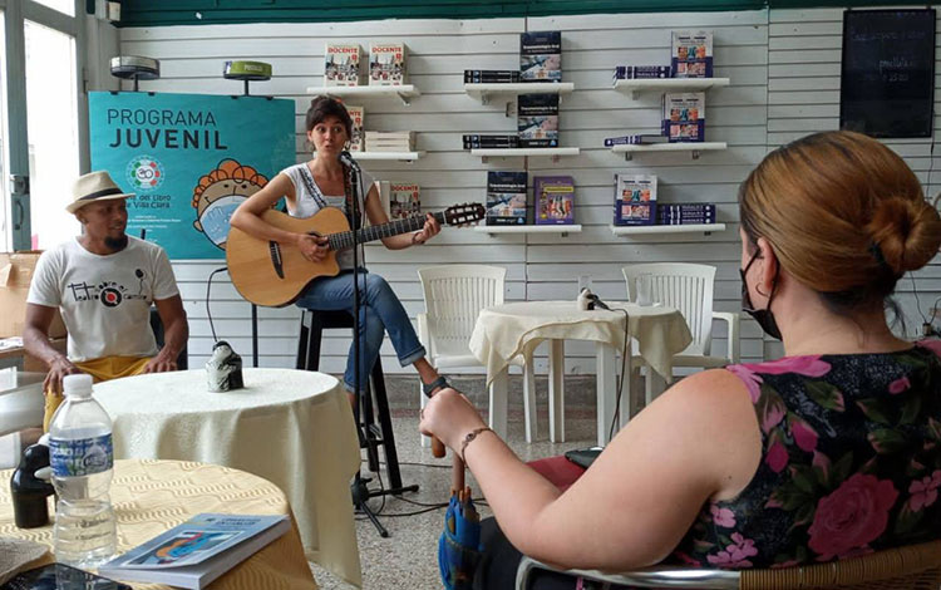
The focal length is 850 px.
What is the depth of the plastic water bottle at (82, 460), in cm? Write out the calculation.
Edge pixels: (78, 373), (89, 570)
Actual size ≈ 28.3 cm
Size in the image = √((89 - 78)² + (570 - 373)²) = 197 px
Depth = focal length · actual size / size in the image = 850 · 28.3 / 197 = 122.1 cm
